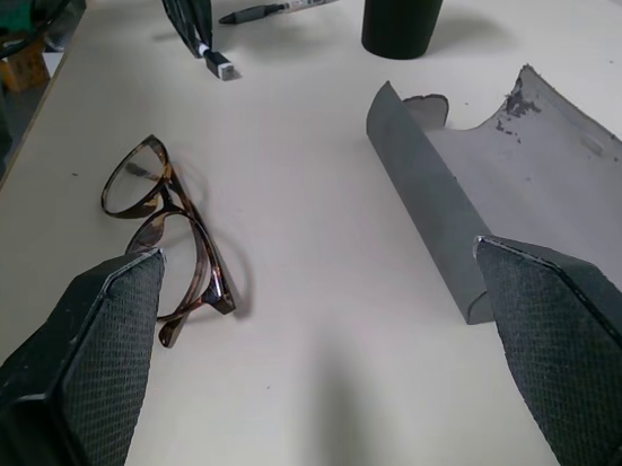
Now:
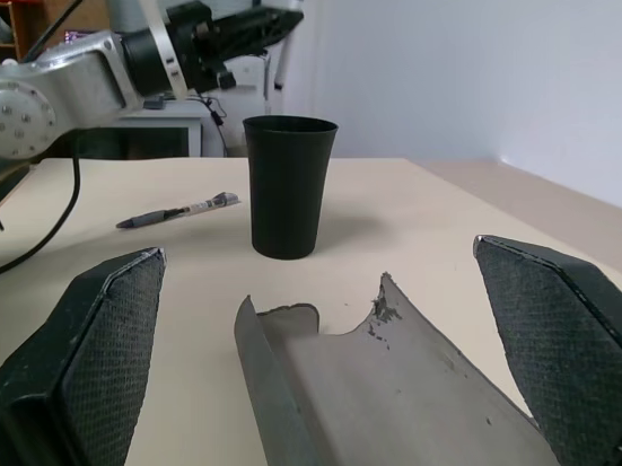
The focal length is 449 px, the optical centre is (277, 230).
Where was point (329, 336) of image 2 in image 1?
[454, 131]
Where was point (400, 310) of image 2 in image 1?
[539, 103]
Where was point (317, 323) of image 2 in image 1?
[445, 116]
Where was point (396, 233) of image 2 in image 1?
[515, 35]
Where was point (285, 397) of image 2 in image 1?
[441, 168]
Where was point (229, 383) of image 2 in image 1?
[365, 165]
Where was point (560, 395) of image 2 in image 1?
on the gripper
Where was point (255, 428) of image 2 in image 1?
[396, 202]
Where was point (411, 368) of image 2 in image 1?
[545, 158]
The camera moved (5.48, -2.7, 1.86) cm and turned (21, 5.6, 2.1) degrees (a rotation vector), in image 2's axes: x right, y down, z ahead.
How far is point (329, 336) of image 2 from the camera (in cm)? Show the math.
In image 1: (454, 131)
Lens distortion: small
Without the rotation = (454, 131) rotated by (-21, -5.6, -2.1) degrees = (402, 293)
Parallax in x = 402 − 329 = 73 px
Pixels from centre = 402 − 277 = 125 px
Depth = (focal length × move right − pixels from centre × move ahead) ÷ parallax = (449 × 5.48 − 125 × 1.86) ÷ 73 = (2460.52 − 232.5) ÷ 73 = 2228.02 ÷ 73 = 30.5 cm
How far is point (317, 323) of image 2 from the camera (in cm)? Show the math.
In image 1: (445, 116)
Lens distortion: small
Without the rotation = (445, 116) rotated by (-21, -5.6, -2.1) degrees = (392, 279)
Parallax in x = 392 − 317 = 75 px
Pixels from centre = 392 − 277 = 115 px
Depth = (focal length × move right − pixels from centre × move ahead) ÷ parallax = (449 × 5.48 − 115 × 1.86) ÷ 75 = (2460.52 − 213.9) ÷ 75 = 2246.62 ÷ 75 = 30.0 cm
